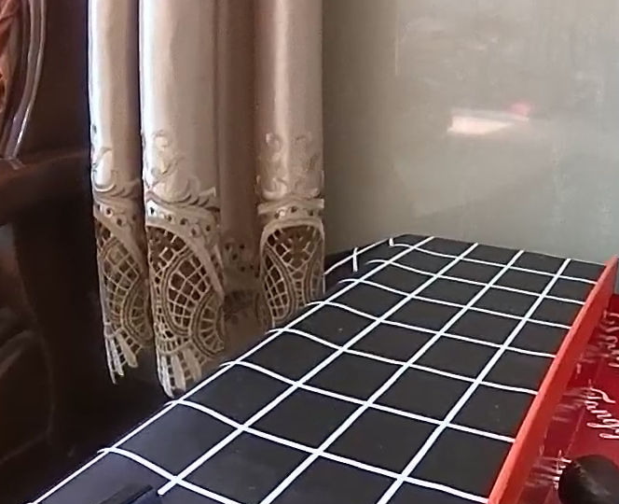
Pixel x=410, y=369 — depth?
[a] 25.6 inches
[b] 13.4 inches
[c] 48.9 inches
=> b
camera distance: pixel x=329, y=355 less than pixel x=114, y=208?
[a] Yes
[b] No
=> a
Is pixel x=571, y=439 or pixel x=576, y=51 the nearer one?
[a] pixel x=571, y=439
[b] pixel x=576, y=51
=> a
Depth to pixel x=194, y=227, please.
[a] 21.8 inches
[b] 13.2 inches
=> a
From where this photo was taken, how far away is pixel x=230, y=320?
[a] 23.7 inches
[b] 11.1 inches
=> a
